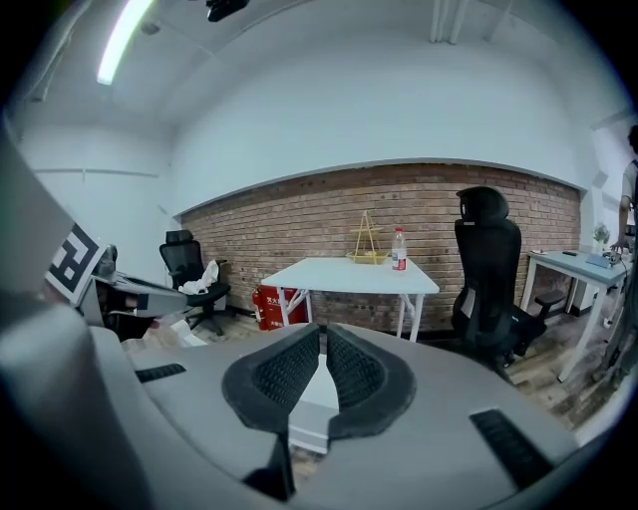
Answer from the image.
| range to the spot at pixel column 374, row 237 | 109.4 cm |
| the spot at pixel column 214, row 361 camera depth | 5.4 cm |
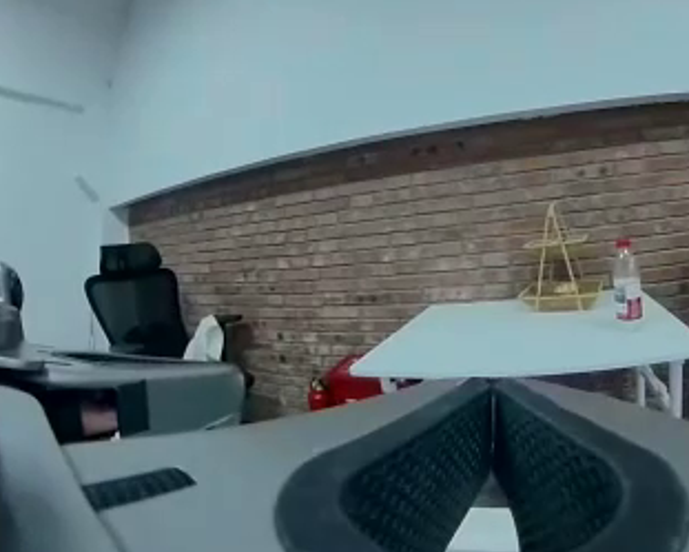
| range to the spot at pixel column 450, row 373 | 68.6 cm |
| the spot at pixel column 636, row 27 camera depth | 62.4 cm |
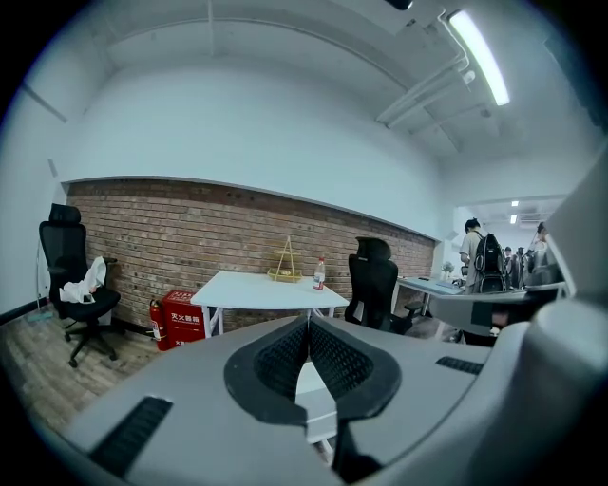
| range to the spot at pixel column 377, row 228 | 159.7 cm |
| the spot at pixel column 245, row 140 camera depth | 95.1 cm |
